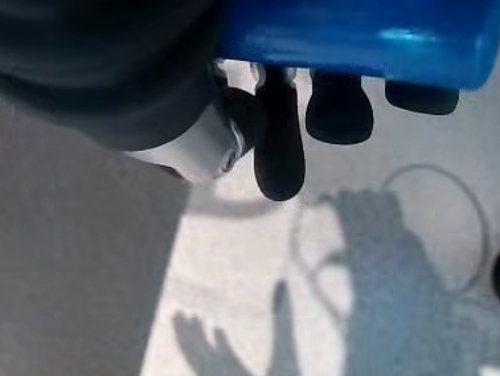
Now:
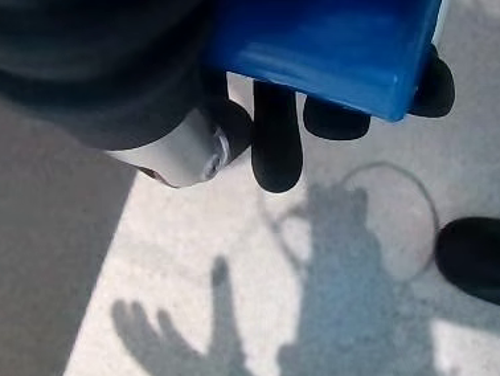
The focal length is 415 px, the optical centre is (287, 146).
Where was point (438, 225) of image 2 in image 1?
[491, 250]
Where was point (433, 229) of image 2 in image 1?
[486, 250]
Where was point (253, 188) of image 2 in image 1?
[296, 225]
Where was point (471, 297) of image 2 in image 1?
out of view
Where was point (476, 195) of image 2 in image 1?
out of view
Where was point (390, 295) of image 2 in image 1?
[448, 328]
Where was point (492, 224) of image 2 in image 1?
out of view
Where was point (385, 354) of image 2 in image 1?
out of view
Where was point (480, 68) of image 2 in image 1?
out of view
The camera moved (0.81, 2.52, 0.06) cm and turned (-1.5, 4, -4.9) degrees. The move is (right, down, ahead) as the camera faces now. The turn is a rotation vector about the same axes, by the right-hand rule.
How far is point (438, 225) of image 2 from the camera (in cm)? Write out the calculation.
Same point in image 1: (491, 250)
Lens distortion: small
Without the rotation = (491, 250) rotated by (1.5, -4, 4.9) degrees = (446, 251)
Parallax in y = 251 - 225 = 26 px
Pixels from centre = 251 - 146 = 105 px
Depth = (focal length * move down - pixels from centre * move ahead) / parallax = (415 * 2.52 - 105 * 0.06) / 26 = (1045.8 - 6.3) / 26 = 1039.5 / 26 = 40.0 cm
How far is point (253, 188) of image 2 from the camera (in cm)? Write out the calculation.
Same point in image 1: (296, 225)
Lens distortion: small
Without the rotation = (296, 225) rotated by (1.5, -4, 4.9) degrees = (261, 213)
Parallax in y = 213 - 188 = 25 px
Pixels from centre = 213 - 146 = 67 px
Depth = (focal length * move down - pixels from centre * move ahead) / parallax = (415 * 2.52 - 67 * 0.06) / 25 = (1045.8 - 4.02) / 25 = 1041.78 / 25 = 41.7 cm
